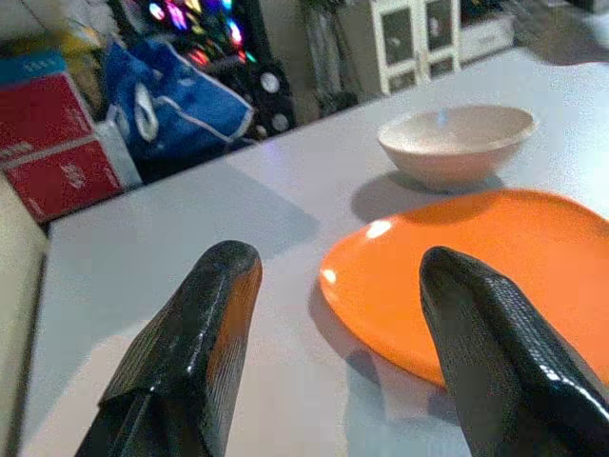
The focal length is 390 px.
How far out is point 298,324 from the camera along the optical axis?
0.943 feet

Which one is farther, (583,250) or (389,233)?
(389,233)

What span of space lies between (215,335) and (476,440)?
0.056m

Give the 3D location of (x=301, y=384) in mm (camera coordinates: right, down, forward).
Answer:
(-4, 99, 242)

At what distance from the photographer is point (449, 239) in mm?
331

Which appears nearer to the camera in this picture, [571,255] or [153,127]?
[571,255]

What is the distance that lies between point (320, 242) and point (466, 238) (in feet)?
0.438

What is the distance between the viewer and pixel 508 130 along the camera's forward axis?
41.0 centimetres

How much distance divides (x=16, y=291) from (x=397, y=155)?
1.486ft

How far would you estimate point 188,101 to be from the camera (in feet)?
2.517

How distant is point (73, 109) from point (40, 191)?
14.5 centimetres

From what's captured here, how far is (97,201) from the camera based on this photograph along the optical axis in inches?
26.51

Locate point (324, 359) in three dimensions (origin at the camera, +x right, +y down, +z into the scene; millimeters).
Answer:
(11, 87, 253)

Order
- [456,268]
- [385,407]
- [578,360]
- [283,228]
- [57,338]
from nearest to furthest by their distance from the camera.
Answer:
[578,360]
[456,268]
[385,407]
[57,338]
[283,228]

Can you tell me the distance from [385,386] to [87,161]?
628mm

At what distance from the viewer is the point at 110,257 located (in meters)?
0.456

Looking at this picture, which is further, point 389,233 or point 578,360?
point 389,233

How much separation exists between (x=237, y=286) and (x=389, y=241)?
27.7 centimetres

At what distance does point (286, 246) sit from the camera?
38.9 cm

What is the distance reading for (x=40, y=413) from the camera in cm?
27.2

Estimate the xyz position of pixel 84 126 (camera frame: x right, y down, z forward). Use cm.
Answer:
(-37.0, -16.6, 63.4)

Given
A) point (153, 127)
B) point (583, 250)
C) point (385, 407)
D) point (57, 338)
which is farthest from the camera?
point (153, 127)

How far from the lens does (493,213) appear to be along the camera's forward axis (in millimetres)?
346
